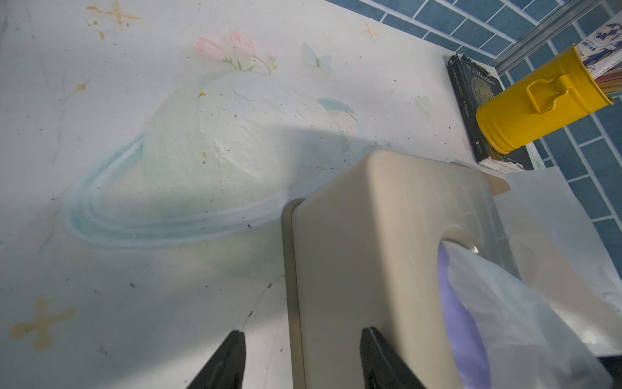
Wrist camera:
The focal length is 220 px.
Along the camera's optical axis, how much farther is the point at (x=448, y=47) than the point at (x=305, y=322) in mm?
331 mm.
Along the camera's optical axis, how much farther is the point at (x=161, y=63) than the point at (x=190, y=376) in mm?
53 mm.
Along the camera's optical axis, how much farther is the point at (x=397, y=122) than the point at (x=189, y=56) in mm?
106 mm.
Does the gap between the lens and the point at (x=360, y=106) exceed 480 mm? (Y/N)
N.
